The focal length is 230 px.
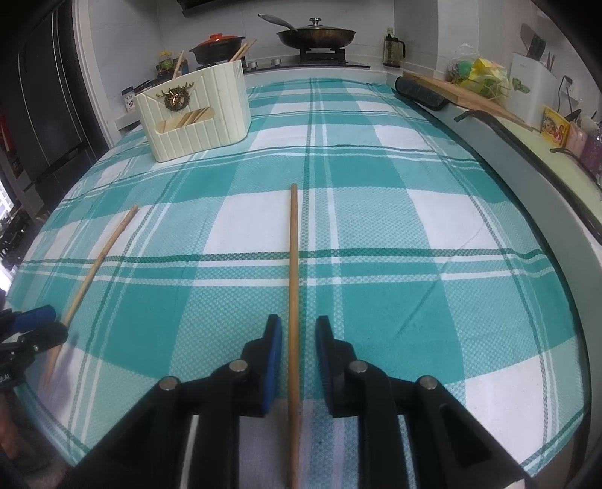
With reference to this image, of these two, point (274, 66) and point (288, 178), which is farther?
point (274, 66)

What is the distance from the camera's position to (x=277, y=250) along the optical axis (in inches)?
6.46

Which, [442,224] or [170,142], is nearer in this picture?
[442,224]

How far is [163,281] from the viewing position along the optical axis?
6.05 inches

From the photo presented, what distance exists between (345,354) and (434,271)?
9.8 cm

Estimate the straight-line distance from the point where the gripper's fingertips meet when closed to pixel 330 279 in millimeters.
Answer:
36

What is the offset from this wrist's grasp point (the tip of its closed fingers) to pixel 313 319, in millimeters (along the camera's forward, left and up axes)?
(1, -9, 3)

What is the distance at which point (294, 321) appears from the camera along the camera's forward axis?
130 mm

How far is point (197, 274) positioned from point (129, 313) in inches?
2.55

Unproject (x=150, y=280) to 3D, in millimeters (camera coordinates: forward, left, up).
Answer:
(156, 115, -16)

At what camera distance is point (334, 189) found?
202mm

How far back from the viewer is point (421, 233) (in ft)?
0.53

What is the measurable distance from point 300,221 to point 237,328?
9.4cm

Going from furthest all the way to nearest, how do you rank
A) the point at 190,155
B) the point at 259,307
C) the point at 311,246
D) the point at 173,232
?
1. the point at 190,155
2. the point at 173,232
3. the point at 311,246
4. the point at 259,307

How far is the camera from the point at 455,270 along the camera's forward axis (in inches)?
5.43

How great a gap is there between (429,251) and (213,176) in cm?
22.8

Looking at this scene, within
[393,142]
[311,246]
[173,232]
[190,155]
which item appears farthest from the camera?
[190,155]

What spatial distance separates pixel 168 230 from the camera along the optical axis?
0.622ft

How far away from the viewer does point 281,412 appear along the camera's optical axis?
0.10 m

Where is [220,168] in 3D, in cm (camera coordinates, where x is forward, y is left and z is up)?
(24.8, 9.1, 10.9)

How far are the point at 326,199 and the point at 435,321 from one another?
131mm

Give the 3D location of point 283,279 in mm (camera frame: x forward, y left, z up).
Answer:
(148, 8, -12)

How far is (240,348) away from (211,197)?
0.505 feet

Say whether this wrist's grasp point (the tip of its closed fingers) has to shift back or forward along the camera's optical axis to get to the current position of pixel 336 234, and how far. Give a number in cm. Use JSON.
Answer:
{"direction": "forward", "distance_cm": 3.9}

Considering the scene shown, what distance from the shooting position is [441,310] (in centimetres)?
12.2

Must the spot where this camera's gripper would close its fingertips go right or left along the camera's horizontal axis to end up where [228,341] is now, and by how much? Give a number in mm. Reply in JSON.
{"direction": "left", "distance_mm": 41}
